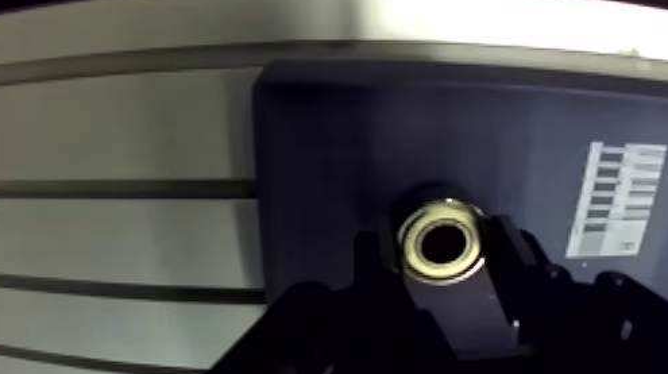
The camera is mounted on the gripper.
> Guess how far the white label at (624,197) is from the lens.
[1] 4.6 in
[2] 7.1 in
2
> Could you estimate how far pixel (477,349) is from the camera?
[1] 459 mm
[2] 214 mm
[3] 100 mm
2
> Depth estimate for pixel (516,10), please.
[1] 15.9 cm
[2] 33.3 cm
1
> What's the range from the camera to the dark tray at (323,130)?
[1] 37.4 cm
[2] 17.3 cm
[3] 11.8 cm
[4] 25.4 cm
2
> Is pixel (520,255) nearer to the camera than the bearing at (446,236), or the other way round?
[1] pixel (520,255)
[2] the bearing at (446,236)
1
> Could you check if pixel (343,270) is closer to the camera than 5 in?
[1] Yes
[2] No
2
